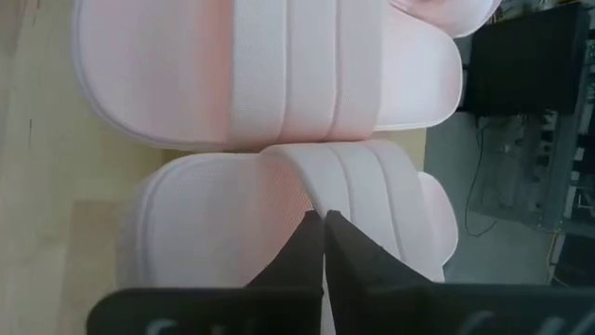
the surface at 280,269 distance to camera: 64 mm
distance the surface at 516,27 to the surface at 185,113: 2468 mm
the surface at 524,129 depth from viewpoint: 2195 mm
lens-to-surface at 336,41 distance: 134 mm
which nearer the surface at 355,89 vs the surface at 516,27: The surface at 355,89
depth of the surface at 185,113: 123 mm
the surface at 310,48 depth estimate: 129 mm
